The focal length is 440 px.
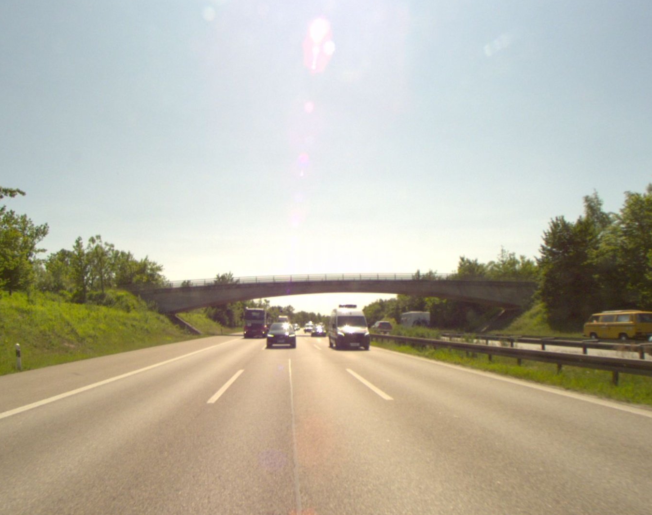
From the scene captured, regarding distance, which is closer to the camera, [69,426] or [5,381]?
[69,426]

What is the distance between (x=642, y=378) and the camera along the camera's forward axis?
854 cm

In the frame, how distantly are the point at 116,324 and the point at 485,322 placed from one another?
55448 mm

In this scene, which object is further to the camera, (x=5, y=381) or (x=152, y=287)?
(x=152, y=287)

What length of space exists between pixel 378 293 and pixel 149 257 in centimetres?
3979

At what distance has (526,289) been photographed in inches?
2589

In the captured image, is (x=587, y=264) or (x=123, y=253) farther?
(x=123, y=253)

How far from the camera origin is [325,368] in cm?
1557

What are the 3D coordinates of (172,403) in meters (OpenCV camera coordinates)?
(-3.35, 3.13, 8.84)

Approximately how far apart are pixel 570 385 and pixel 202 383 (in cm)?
923

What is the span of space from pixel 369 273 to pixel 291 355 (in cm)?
4387

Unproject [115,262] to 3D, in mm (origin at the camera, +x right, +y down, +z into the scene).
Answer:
(-29667, 792, 59417)

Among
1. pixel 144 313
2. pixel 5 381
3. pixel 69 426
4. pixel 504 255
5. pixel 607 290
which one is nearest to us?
pixel 69 426

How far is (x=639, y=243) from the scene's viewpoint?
146ft

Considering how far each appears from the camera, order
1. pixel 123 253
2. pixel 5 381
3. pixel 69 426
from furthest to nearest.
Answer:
pixel 123 253, pixel 5 381, pixel 69 426

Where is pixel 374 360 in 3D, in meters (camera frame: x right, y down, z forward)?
(1.97, 4.49, 18.72)

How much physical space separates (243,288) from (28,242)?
88.8ft

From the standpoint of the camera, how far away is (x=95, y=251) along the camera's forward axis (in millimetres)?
56625

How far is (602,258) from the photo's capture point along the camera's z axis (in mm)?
45566

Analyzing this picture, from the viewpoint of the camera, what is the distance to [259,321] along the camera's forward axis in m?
47.2

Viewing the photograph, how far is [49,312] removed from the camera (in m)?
29.7

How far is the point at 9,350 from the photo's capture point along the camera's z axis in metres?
20.0

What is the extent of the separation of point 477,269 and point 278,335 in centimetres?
5741
